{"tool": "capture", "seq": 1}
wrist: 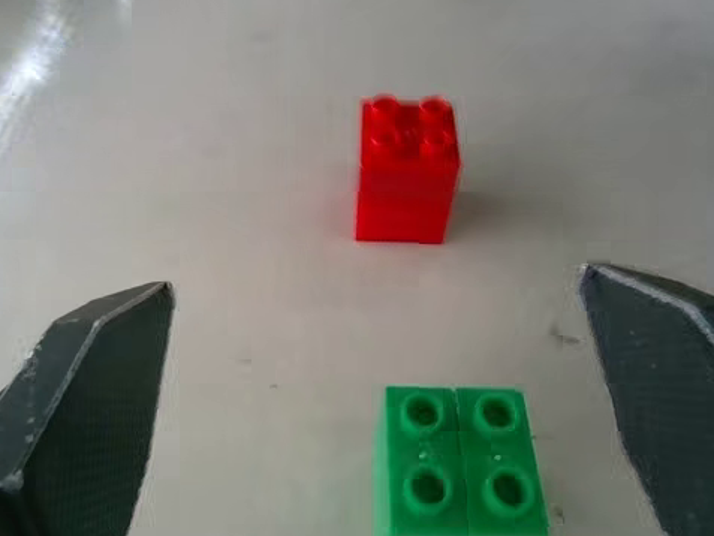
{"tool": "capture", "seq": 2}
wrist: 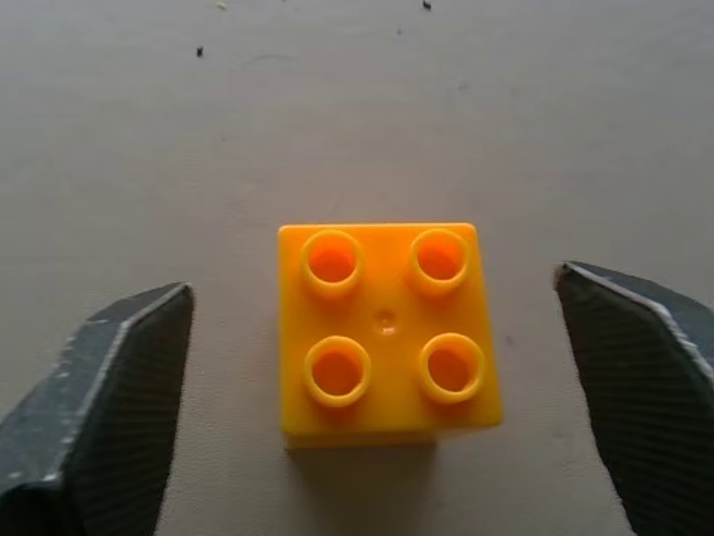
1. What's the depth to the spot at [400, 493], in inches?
4.2 in
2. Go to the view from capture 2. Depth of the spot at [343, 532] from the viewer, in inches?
4.1 in
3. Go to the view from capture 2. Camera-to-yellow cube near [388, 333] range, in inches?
3.6 in
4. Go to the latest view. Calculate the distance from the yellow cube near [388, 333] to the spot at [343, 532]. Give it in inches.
1.6 in
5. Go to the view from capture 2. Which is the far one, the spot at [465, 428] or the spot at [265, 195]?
the spot at [265, 195]
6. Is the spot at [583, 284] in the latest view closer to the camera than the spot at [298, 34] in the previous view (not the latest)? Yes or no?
yes
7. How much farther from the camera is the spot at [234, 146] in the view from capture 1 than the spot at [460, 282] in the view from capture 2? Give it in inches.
4.6 in
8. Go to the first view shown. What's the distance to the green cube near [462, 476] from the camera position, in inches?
4.6 in
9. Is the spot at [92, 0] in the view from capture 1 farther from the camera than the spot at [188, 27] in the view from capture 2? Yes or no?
yes
